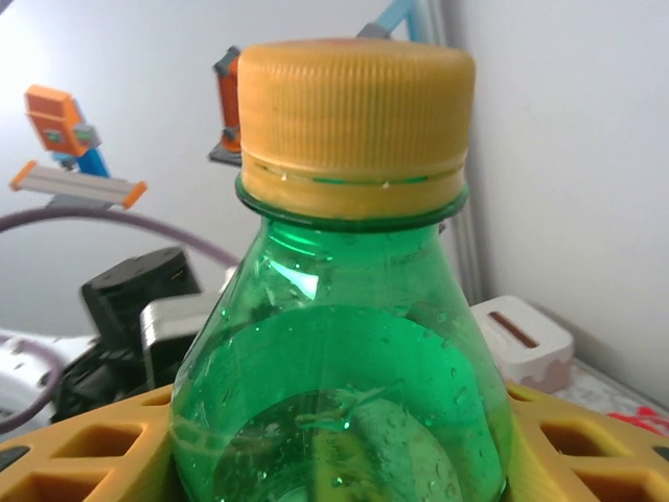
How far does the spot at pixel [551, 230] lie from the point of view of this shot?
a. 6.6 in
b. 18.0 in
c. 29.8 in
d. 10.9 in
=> c
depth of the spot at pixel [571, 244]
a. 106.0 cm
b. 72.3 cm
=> b
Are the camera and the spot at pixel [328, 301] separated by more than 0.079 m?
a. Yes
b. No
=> b
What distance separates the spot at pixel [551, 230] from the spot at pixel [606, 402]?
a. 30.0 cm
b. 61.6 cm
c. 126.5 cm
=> a
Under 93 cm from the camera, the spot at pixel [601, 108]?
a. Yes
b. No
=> a
